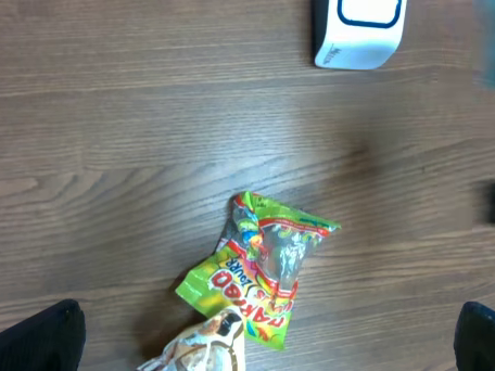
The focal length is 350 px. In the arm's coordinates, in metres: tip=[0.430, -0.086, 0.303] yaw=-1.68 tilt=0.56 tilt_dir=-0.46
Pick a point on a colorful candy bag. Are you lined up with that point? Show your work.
Colorful candy bag: pixel (245, 277)
Spot straight below the gripper: (206, 243)
Error right in the picture ≈ 0.039 m
Error up in the picture ≈ -0.033 m
Picture right, in the arm's axes = (cos(yaw), sin(yaw)) = (cos(-1.68), sin(-1.68)) = (-0.109, -0.994)
Picture up, in the arm's axes = (-sin(yaw), cos(yaw)) = (0.994, -0.109)
Move = error right × picture right + error up × picture up = 0.039 × (-0.109, -0.994) + (-0.033) × (0.994, -0.109) = (-0.037, -0.035) m
New position = tip + move = (0.430, -0.086) + (-0.037, -0.035) = (0.393, -0.121) m
Distance to move = √((-0.037)² + (-0.035)²) = 0.051 m
Lined up (within 0.02 m)? 0.051 ≥ 0.02, so no
